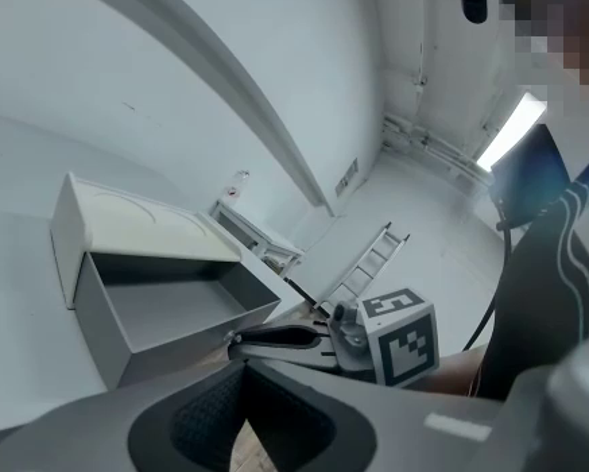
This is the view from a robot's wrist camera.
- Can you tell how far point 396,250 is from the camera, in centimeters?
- 308.9 cm
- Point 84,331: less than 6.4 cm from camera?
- no
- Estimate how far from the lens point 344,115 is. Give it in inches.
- 77.2 in
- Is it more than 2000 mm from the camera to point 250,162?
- no
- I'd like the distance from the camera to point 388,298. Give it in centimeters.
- 20.1 cm
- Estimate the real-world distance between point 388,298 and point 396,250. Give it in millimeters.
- 3250 mm
